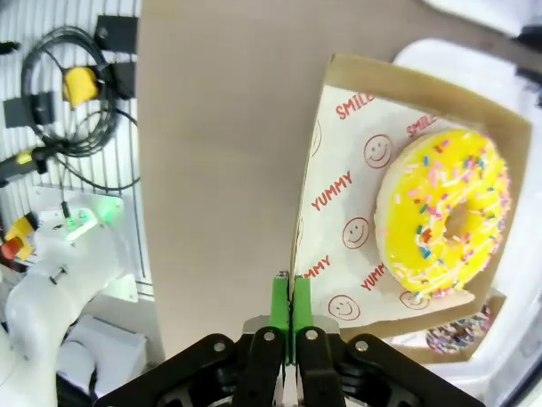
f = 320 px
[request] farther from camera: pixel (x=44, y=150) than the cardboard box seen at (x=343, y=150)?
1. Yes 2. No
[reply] 1
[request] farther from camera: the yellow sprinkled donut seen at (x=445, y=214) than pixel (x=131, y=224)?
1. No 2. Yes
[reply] 1
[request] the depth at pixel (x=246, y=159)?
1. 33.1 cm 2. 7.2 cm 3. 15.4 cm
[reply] 1
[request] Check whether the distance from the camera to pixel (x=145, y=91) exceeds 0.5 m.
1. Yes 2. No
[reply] 2
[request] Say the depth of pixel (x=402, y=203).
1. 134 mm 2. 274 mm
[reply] 1
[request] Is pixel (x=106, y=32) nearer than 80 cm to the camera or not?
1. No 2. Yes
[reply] 2
